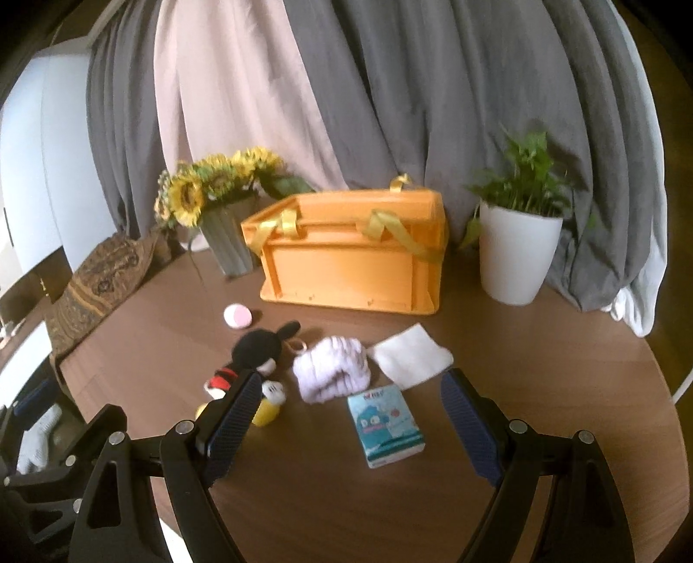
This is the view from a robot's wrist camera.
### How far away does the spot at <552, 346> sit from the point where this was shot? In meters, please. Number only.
0.288

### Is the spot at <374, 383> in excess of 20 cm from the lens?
yes

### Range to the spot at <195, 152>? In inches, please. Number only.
20.7

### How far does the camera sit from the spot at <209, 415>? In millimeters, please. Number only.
74

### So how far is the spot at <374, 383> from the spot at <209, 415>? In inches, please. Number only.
9.0

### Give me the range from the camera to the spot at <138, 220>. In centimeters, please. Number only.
69.0

